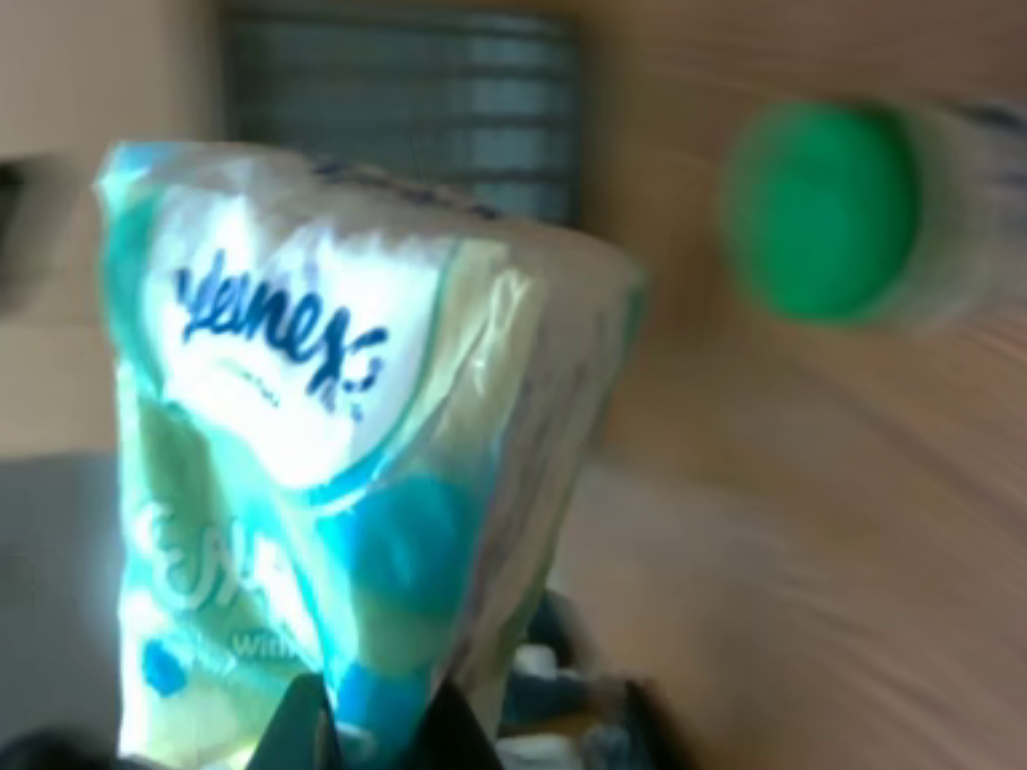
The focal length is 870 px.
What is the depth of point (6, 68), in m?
0.832
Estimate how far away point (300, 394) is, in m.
0.084
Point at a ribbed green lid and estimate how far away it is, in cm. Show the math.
Location: (822, 185)
Edge pixels: (822, 102), (822, 319)
Apparent span = 319 − 102 = 217 px
True span ≈ 6.3 cm
Distance from the camera = focal length × true span ÷ apparent span = 870 × 6.3 ÷ 217 = 25.3 cm
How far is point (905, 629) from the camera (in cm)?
34.3
